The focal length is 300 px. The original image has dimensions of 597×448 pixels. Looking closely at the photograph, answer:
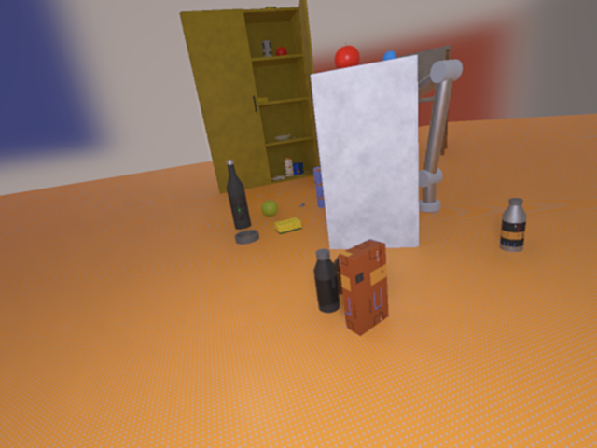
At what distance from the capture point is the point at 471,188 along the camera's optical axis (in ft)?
4.762

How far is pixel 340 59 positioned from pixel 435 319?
71.8cm

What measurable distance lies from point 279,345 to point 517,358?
41.0 centimetres

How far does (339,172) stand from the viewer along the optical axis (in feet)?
2.961

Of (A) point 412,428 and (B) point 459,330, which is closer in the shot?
(A) point 412,428

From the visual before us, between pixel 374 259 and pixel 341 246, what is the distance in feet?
1.363

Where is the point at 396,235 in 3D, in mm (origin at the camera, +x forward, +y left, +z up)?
(928, -306, -36)

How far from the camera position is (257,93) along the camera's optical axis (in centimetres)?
228.9

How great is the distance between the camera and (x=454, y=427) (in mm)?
401

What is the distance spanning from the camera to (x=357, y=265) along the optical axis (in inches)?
21.37

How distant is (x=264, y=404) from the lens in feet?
1.551

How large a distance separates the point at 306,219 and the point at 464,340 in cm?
86.5

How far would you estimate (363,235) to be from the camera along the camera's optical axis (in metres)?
0.954

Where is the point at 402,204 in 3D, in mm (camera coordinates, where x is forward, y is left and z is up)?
(892, -310, 57)

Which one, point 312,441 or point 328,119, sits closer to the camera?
point 312,441

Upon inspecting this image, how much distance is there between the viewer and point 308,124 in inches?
90.98

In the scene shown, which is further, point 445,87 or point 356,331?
point 445,87
